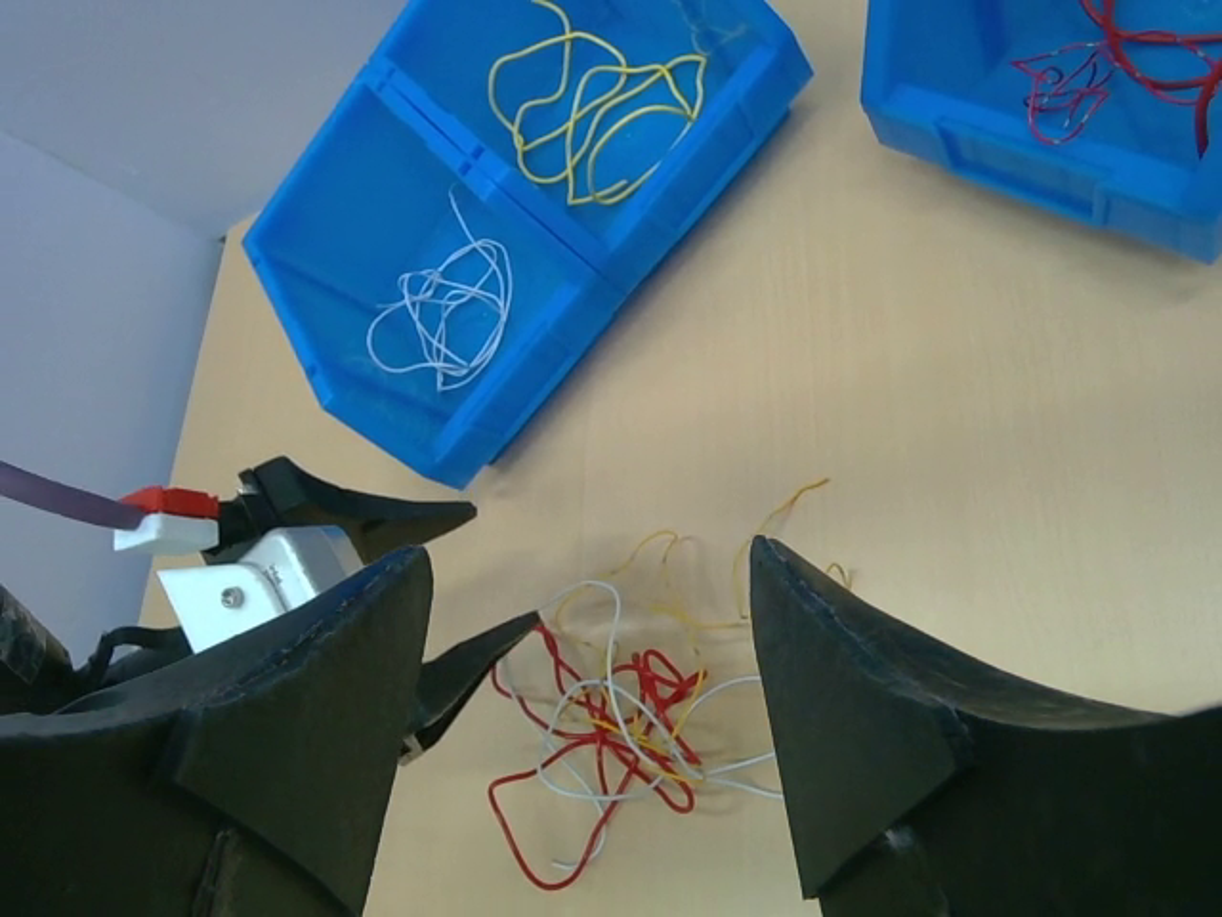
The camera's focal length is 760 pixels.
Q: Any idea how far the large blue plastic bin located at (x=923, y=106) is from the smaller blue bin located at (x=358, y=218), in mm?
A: 388 mm
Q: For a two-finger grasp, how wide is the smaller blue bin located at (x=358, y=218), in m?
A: The smaller blue bin located at (x=358, y=218): about 0.147 m.
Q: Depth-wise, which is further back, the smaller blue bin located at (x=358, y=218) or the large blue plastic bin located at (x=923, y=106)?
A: That would be the smaller blue bin.
